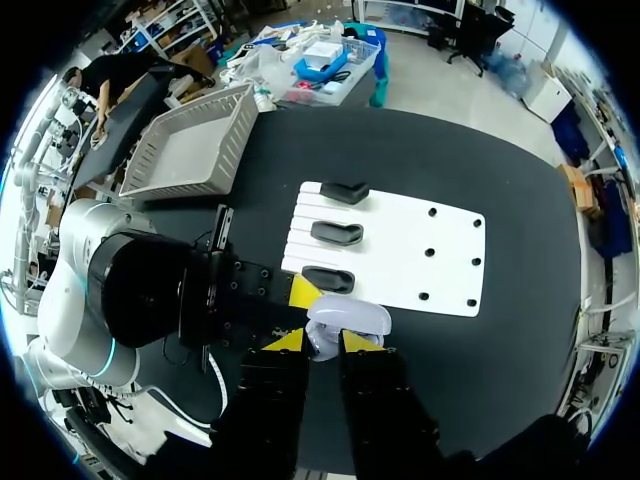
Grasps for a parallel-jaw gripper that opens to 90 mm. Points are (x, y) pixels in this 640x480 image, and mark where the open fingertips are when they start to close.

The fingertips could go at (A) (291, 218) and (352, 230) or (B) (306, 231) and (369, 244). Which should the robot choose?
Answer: B

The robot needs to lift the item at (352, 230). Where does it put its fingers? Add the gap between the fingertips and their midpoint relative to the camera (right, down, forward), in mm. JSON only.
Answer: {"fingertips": [[334, 254], [340, 219]], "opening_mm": 49, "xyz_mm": [18, -20, 284]}

